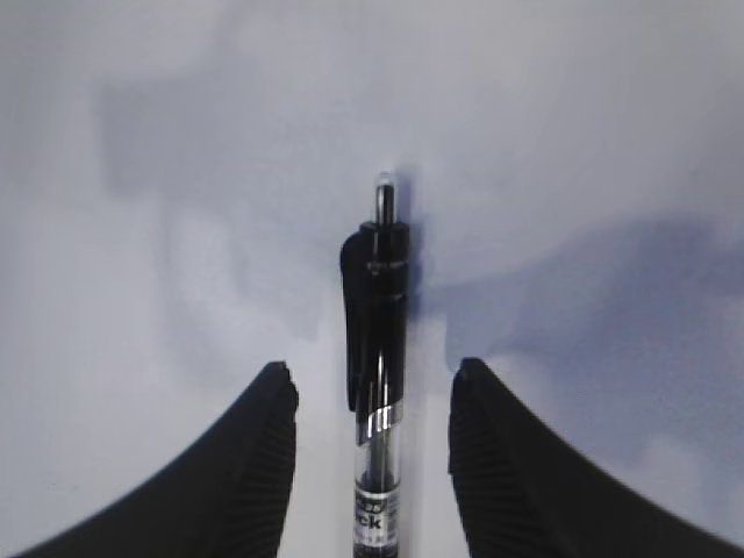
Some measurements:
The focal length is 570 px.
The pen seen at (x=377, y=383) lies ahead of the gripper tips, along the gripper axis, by 1.0cm.
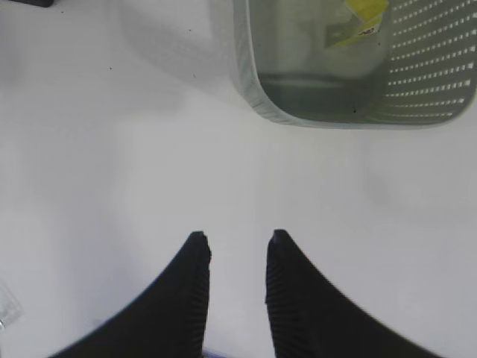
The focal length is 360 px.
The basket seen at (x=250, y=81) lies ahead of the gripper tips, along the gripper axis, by 13.1cm.
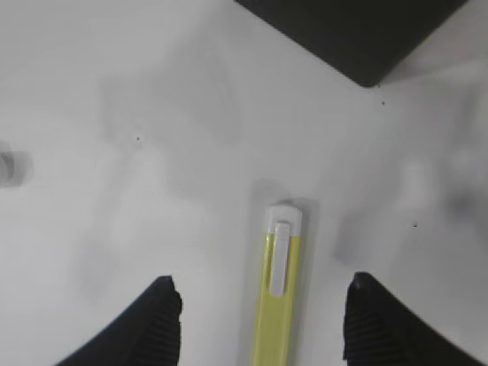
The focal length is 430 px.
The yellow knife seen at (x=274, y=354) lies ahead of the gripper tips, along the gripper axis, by 3.8cm.
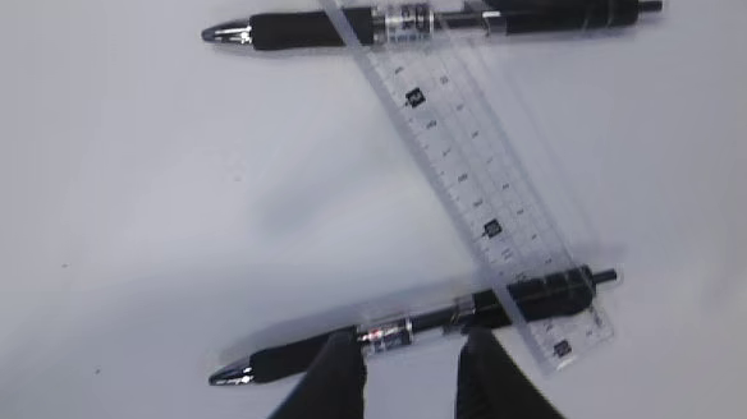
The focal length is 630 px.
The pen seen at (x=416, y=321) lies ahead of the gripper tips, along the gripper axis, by 9.0cm.
